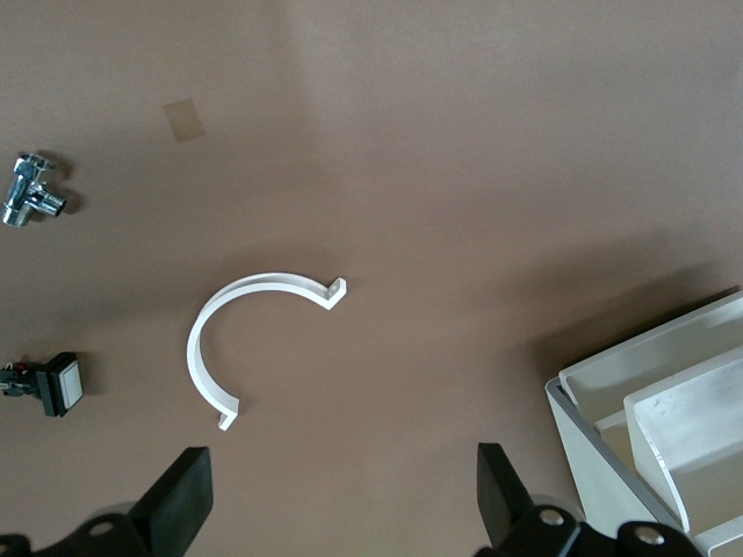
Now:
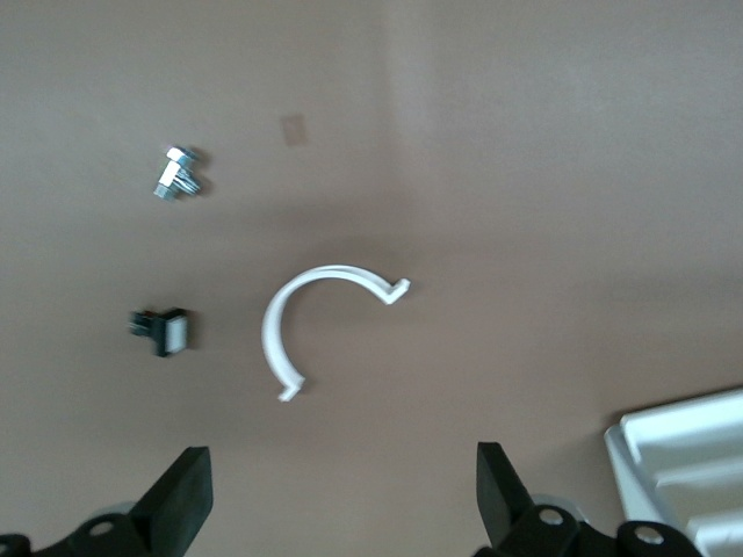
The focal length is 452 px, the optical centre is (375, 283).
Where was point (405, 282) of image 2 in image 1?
[342, 282]
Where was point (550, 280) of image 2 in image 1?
[488, 257]
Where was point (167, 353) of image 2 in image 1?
[64, 411]
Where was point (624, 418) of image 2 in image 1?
[561, 372]
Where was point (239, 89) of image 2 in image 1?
[96, 70]
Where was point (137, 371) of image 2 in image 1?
[22, 435]
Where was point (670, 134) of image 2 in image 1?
[591, 99]
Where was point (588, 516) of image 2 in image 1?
[531, 462]
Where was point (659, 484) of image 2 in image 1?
[602, 429]
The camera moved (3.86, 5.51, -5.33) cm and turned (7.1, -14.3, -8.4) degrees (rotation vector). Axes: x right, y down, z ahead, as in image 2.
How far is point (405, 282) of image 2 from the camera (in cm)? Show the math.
In image 1: (342, 282)
Lens distortion: small
Corrected for the turn = (342, 282) rotated by (-7.1, 14.3, 8.4) degrees = (452, 342)
Parallax in y = 342 - 282 = 60 px
Pixels from centre = 342 - 283 = 59 px
Depth = (focal length × move down - pixels from centre × move ahead) / parallax = (452 × 5.51 - 59 × (-5.33)) / 60 = (2490.52 - (-314.47)) / 60 = 2804.99 / 60 = 46.7 cm
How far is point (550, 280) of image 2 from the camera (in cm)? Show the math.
In image 1: (488, 257)
Lens distortion: small
Corrected for the turn = (488, 257) rotated by (-7.1, 14.3, 8.4) degrees = (618, 341)
Parallax in x = 618 - 550 = 68 px
Pixels from centre = 618 - 375 = 243 px
Depth = (focal length × move right - pixels from centre × move ahead) / parallax = (452 × 3.86 - 243 × (-5.33)) / 68 = (1744.72 - (-1295.19)) / 68 = 3039.91 / 68 = 44.7 cm
